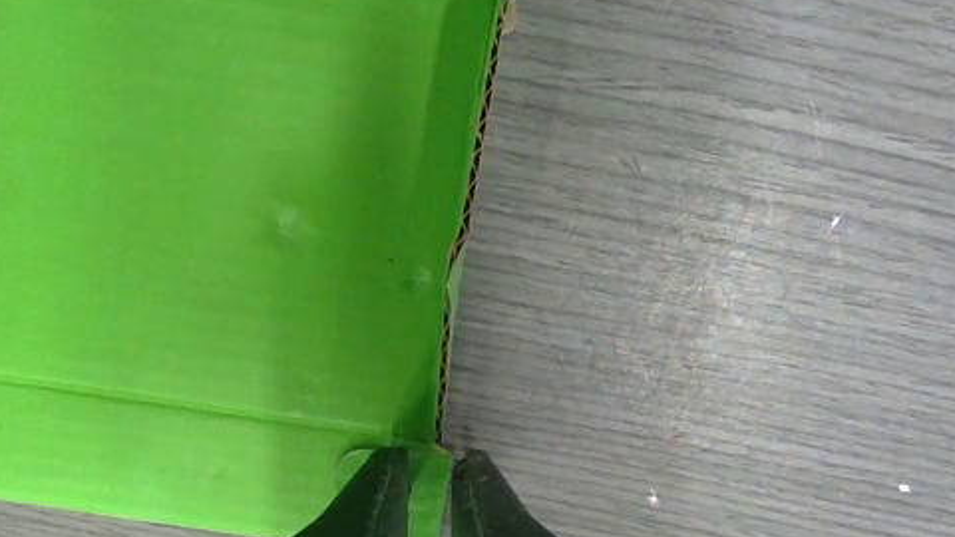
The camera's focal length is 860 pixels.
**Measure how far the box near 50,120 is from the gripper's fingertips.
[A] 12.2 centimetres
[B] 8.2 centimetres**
B

